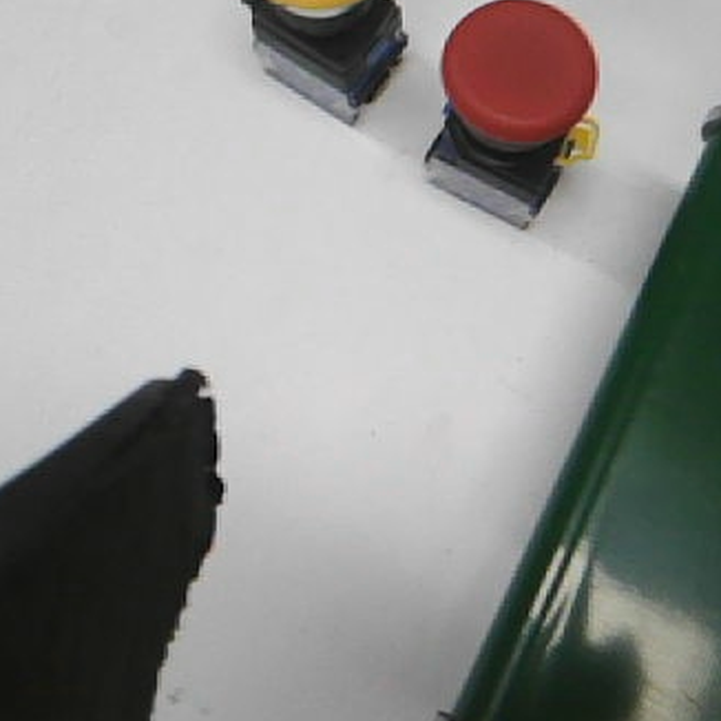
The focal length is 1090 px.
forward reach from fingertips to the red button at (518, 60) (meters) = 0.16
